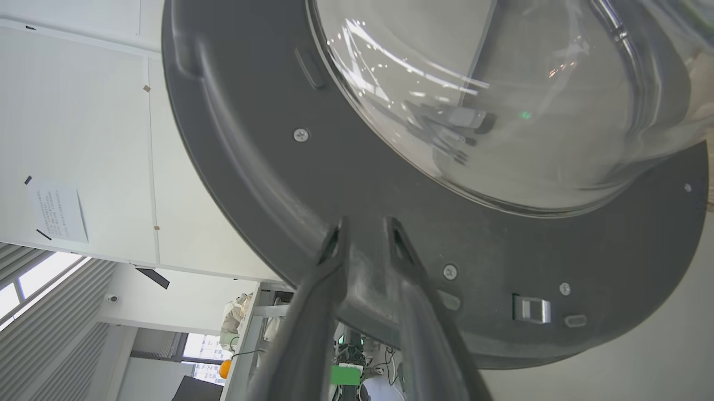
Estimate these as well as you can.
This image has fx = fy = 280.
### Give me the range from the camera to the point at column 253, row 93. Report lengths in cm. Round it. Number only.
11

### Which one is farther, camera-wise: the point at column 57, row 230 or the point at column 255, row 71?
point at column 57, row 230

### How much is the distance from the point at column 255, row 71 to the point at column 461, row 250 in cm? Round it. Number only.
11

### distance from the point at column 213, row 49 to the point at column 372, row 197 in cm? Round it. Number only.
9

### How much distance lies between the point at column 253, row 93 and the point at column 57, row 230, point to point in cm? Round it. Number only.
159

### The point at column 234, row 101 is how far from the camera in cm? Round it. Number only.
11

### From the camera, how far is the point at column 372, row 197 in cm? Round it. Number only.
12

